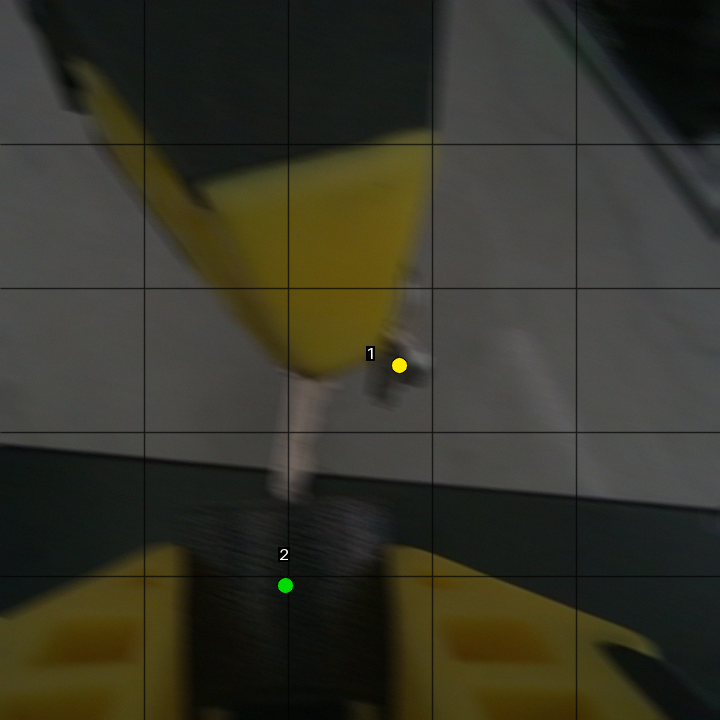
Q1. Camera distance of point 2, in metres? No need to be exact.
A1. 0.08

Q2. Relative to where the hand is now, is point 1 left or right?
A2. right

